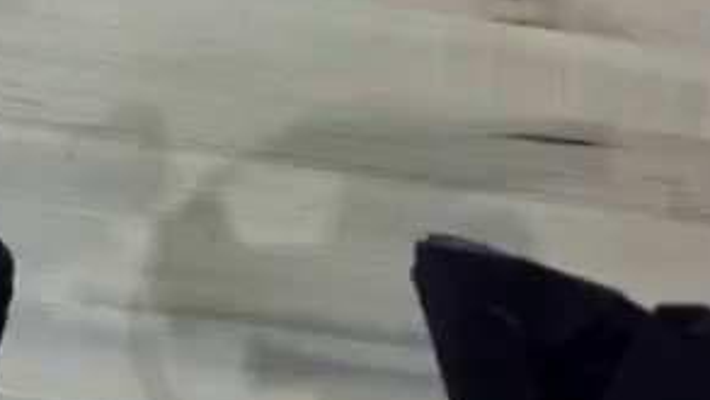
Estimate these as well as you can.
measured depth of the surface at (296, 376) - 485 millimetres.
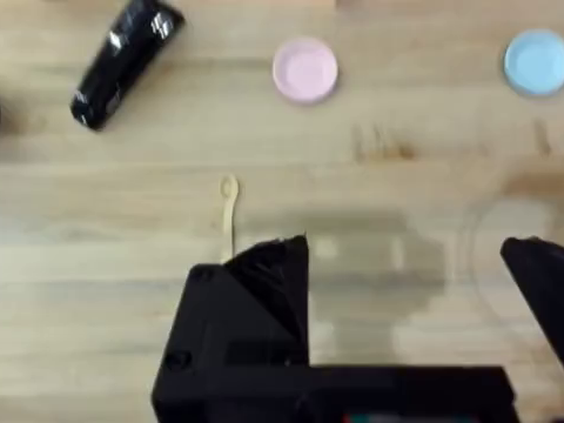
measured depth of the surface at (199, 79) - 545 millimetres.
